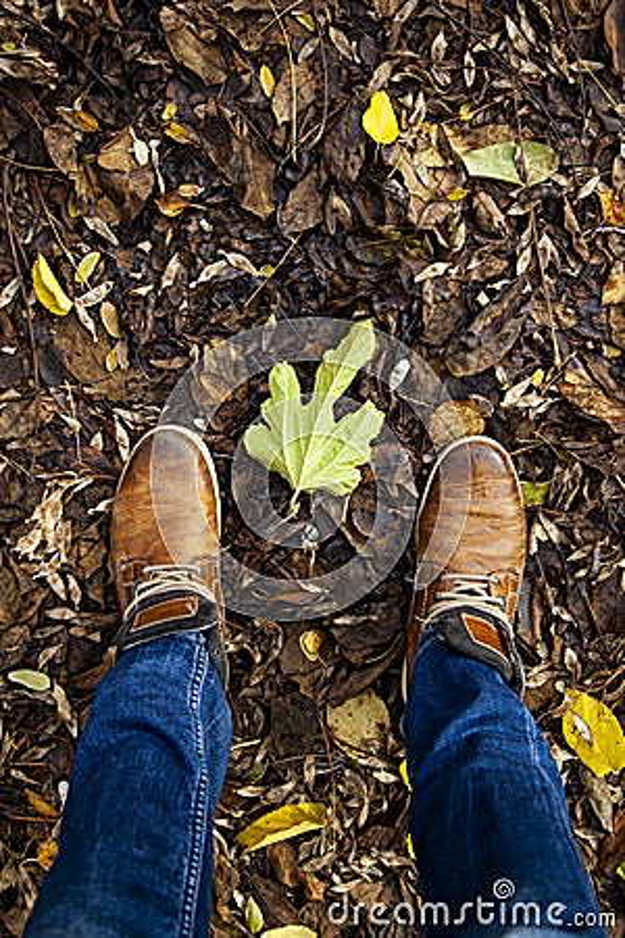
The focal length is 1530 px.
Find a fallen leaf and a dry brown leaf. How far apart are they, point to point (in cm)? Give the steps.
Fallen leaf: at (315, 422), depth ~ 148.6 cm
Dry brown leaf: at (488, 334), depth ~ 151.9 cm
Offset in the image plane ~ 19.3 cm
Depth offset = 151.9 - 148.6 = 3.3 cm
Distance = sqrt(offset in the image plane**2 + depth offset**2) = sqrt(19.3**2 + 3.3**2) = 19.6 cm
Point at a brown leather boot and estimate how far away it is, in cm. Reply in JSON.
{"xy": [471, 555], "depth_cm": 151.9}
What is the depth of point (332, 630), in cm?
153.0
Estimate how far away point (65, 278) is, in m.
1.511
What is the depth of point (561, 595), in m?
1.542
